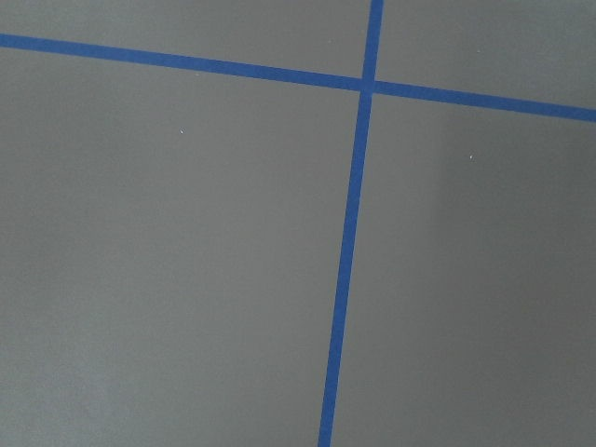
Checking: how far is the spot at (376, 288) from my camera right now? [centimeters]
It's roughly 34.8 centimeters from the lens.

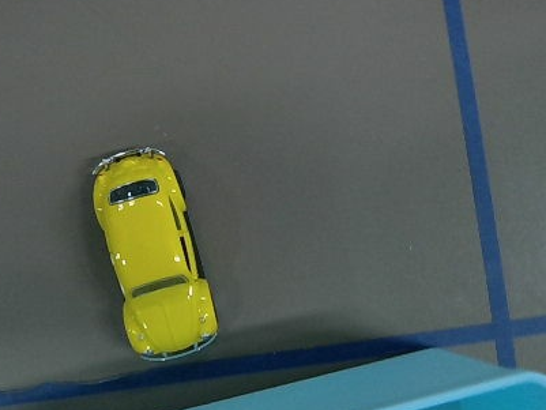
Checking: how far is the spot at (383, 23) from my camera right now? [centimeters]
It's roughly 36.8 centimeters from the lens.

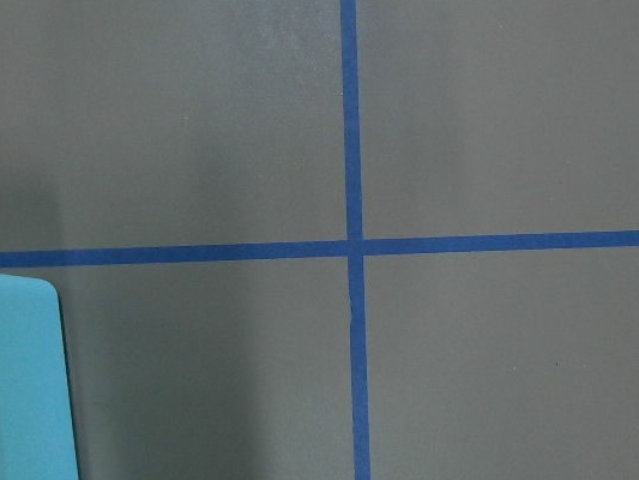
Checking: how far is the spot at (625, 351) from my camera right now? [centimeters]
It's roughly 34.3 centimeters from the lens.

